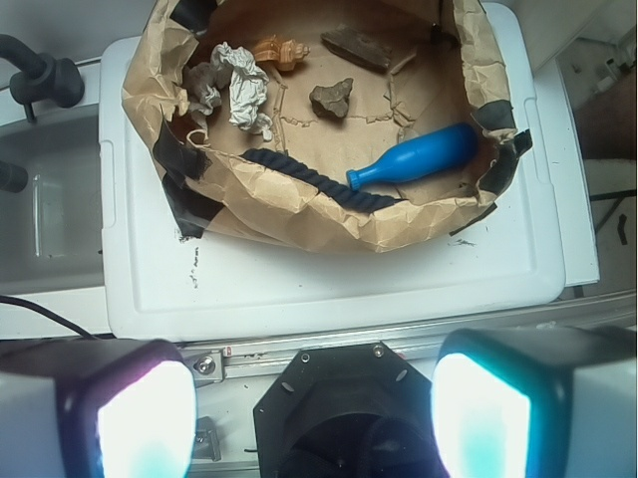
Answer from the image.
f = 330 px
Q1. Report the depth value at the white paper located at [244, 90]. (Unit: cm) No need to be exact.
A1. Approx. 26 cm

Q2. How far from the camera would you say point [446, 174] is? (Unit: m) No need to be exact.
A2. Approx. 0.27 m

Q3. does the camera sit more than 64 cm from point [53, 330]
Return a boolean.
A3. False

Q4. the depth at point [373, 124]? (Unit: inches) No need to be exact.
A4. Approx. 11 in

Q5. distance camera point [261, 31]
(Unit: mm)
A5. Approx. 289 mm

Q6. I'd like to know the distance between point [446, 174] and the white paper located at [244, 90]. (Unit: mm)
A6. Approx. 181 mm

